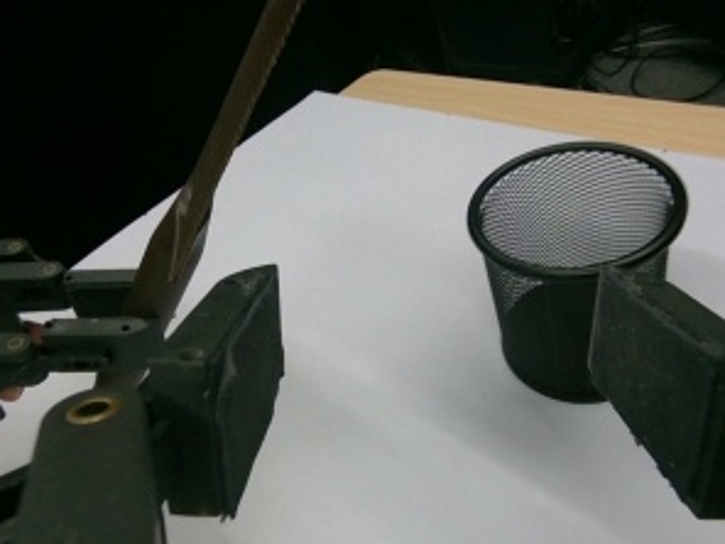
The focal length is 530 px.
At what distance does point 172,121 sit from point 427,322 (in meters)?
1.14

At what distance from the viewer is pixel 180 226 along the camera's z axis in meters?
0.18

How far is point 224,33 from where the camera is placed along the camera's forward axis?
51.33 inches

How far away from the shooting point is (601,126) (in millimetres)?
448

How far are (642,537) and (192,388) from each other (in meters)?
0.22

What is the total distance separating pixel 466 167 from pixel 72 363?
323 mm

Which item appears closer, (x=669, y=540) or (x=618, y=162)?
(x=669, y=540)

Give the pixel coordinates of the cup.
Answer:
[574, 263]

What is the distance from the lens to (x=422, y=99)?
57.7 centimetres

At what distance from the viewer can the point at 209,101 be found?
134.2 centimetres

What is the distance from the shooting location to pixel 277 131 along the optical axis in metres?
0.58

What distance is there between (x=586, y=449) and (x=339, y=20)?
1576 mm

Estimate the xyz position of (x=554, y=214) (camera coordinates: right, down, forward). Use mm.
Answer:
(98, -29, 265)

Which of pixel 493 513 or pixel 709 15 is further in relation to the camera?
pixel 709 15

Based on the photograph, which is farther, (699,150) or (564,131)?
(564,131)

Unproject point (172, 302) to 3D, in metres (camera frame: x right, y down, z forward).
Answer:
(-0.072, 0.012, 0.205)

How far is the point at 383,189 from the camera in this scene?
0.45 metres

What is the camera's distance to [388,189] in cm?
44.3
